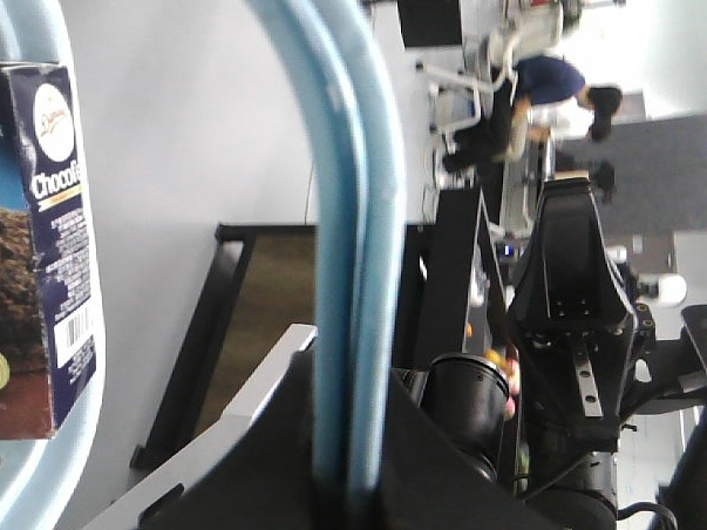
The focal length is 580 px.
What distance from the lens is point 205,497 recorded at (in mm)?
70

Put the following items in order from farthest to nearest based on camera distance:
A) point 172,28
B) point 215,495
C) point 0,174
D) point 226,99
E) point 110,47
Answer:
1. point 226,99
2. point 172,28
3. point 110,47
4. point 0,174
5. point 215,495

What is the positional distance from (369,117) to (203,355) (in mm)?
1600

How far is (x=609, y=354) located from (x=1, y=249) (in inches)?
10.78

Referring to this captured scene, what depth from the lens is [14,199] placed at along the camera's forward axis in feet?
0.561

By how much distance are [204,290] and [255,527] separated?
1590mm

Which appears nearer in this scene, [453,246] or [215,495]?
[215,495]

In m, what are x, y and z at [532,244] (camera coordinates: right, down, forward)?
(0.093, -0.011, 0.304)

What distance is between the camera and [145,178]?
138.5 cm

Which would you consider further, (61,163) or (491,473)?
(491,473)

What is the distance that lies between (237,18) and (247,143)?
38.0 cm

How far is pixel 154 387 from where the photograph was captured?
4.670 feet

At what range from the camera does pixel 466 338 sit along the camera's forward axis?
1.424 m

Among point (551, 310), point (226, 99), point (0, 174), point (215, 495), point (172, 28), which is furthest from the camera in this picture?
point (226, 99)

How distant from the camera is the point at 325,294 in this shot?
79 mm

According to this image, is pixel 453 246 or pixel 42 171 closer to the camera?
pixel 42 171

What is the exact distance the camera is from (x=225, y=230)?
5.549 ft

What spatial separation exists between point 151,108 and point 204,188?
26.9 cm

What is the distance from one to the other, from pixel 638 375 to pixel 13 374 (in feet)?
0.969

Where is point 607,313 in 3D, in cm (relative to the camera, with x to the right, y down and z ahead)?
(12.6, 2.4, 29.4)

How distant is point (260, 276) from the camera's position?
1.653 metres

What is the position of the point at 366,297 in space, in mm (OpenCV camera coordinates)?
(2, 4, 79)

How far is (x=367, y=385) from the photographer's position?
80mm
